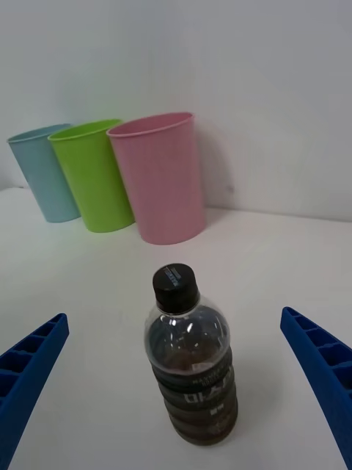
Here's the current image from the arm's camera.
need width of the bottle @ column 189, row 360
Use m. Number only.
0.06
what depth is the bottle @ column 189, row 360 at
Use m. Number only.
0.21
